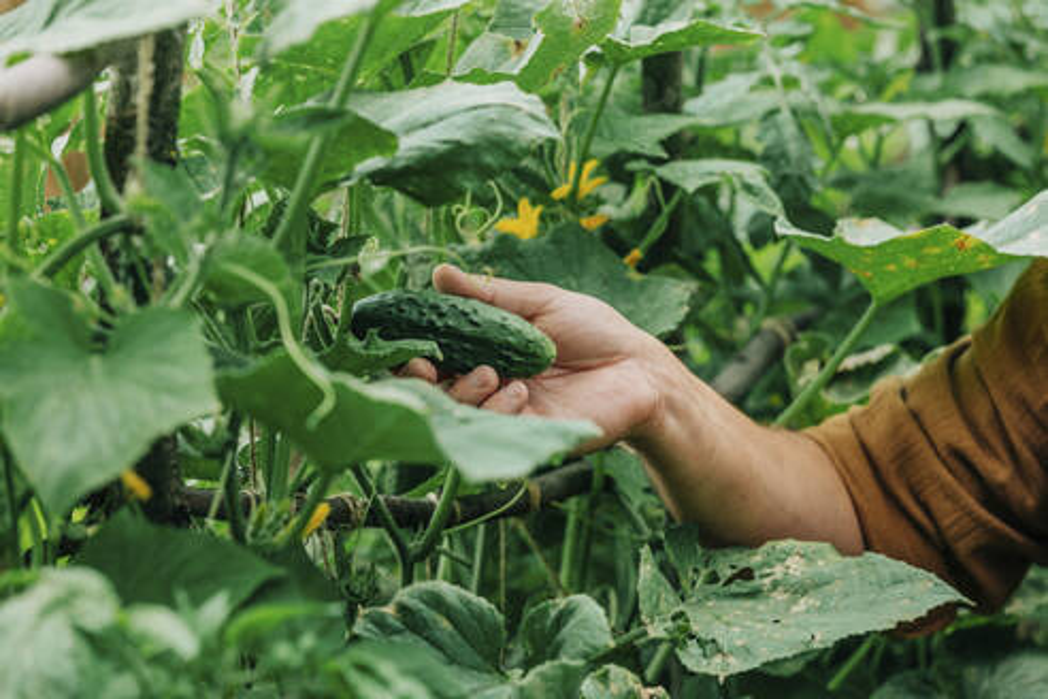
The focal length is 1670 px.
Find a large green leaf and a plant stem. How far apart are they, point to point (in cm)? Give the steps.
Large green leaf: pixel (397, 420), depth ~ 74.1 cm
Plant stem: pixel (324, 139), depth ~ 77.2 cm
Offset in the image plane ~ 13.3 cm
Depth offset = 77.2 - 74.1 = 3.1 cm
Straight-line distance = sqrt(offset in the image plane**2 + depth offset**2) = sqrt(13.3**2 + 3.1**2) = 13.7 cm
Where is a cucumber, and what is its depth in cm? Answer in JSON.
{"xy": [459, 331], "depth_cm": 95.2}
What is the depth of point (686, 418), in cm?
111.3
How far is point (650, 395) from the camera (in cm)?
105.0
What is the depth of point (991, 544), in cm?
123.2
